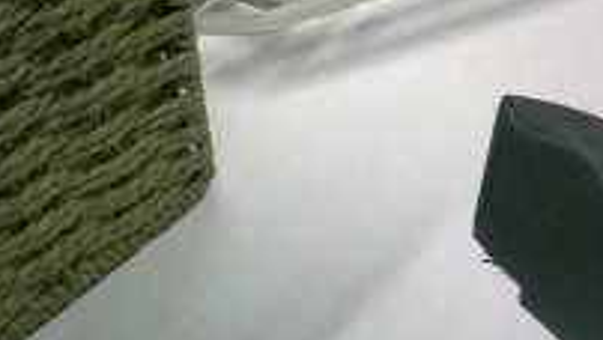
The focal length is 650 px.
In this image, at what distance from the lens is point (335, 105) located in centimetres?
22.8

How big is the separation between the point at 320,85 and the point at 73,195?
0.110 metres

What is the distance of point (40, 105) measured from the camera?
5.27 inches

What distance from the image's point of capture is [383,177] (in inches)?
8.07

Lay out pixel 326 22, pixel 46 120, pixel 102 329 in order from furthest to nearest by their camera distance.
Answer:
pixel 326 22, pixel 102 329, pixel 46 120

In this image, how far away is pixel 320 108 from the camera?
0.745ft

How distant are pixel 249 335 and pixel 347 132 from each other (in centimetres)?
8.2

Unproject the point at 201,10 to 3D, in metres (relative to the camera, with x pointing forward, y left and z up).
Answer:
(0.271, 0.043, 0.068)

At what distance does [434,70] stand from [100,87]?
135 millimetres

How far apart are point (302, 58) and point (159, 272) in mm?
107

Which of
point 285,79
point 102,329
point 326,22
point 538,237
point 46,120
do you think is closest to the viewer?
point 538,237

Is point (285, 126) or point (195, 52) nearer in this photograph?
point (195, 52)

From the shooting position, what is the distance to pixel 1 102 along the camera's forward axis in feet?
0.412

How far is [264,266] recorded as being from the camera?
18.0 centimetres

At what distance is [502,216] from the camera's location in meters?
0.099

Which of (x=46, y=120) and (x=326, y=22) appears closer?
(x=46, y=120)

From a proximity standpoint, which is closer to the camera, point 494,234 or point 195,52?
point 494,234

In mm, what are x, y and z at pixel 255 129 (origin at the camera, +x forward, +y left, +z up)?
(219, 16, 14)

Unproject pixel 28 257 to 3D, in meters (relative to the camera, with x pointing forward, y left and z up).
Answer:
(0.150, 0.067, -0.022)

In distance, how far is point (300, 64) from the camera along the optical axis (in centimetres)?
24.6

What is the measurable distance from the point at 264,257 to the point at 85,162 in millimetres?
58

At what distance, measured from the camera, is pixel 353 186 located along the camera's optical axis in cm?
20.2

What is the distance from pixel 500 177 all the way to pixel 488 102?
13.8cm
